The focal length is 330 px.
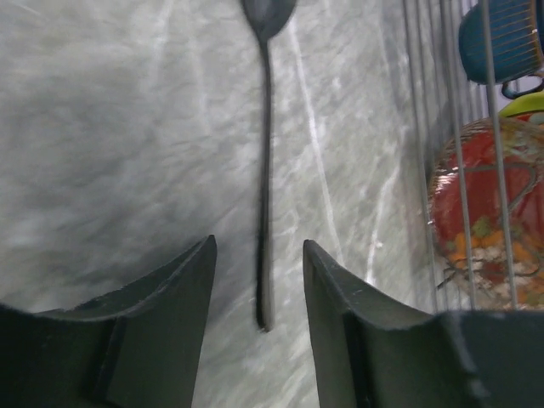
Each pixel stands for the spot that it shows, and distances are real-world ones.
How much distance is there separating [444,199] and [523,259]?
7.7cm

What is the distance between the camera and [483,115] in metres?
0.460

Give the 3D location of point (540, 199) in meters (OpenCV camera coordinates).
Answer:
(0.208, -0.005, 0.254)

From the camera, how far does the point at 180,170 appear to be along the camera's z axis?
0.481ft

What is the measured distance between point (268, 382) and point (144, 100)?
0.151m

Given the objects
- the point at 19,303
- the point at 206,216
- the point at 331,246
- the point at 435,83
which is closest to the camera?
the point at 19,303

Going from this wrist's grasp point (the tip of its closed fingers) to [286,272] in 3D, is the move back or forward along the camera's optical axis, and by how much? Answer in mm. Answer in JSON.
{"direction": "forward", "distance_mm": 39}

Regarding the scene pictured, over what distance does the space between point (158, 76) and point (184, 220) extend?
0.206 ft

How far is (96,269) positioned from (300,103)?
0.472 ft

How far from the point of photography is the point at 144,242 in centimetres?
13.4

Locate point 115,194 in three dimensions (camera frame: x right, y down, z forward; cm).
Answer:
(-6.0, -0.5, 12.8)

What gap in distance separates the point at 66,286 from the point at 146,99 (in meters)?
0.078

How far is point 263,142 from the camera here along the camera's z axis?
0.592ft

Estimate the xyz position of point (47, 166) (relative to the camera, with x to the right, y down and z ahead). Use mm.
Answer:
(-77, -14, 113)

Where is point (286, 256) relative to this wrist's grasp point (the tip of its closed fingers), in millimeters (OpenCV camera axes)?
(15, 11, 39)

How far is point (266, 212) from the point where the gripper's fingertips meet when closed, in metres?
0.034

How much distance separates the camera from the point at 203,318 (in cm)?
12.7

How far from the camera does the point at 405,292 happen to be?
0.281 m

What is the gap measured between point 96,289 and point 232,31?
0.448 ft

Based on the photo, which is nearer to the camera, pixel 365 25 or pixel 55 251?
pixel 55 251

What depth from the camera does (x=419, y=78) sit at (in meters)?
0.322

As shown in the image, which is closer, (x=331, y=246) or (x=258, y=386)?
(x=258, y=386)

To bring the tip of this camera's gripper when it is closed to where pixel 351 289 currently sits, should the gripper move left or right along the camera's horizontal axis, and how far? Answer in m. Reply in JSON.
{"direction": "right", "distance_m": 0.027}

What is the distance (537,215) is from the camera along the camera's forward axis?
0.838ft

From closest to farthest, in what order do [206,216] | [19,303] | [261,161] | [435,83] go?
[19,303] < [206,216] < [261,161] < [435,83]

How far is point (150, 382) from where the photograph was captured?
75 mm

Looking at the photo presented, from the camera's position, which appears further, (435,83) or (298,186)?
(435,83)
